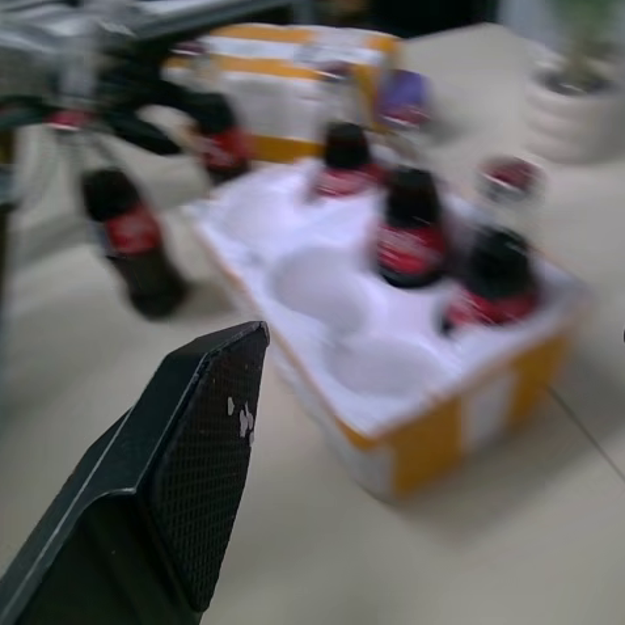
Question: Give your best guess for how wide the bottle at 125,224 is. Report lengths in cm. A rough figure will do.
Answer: 5 cm

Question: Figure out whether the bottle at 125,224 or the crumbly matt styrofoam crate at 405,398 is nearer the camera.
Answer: the crumbly matt styrofoam crate

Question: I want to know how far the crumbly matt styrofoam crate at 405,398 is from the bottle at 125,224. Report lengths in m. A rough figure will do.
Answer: 0.26 m

